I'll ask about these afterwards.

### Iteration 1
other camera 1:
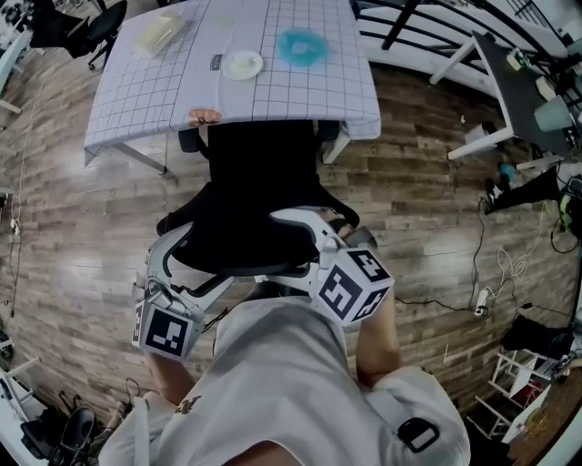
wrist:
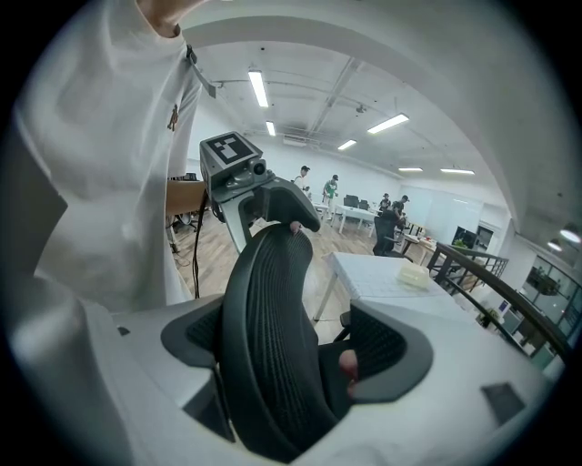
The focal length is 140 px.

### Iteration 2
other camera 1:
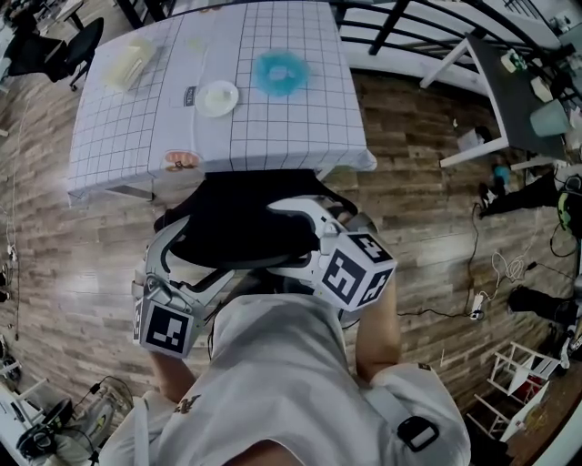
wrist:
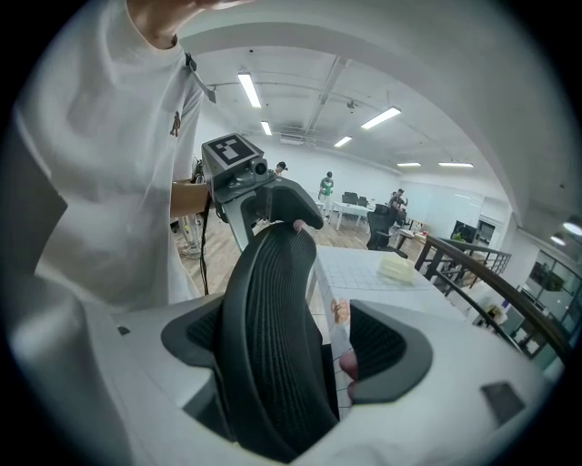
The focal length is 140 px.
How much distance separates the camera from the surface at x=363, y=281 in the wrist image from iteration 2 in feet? 2.2
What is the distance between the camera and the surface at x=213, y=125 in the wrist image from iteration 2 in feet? 10.0
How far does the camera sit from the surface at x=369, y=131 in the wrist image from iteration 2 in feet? 12.2
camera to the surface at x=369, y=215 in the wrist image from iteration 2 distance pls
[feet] 6.5
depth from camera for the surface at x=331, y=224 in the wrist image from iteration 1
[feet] 14.8
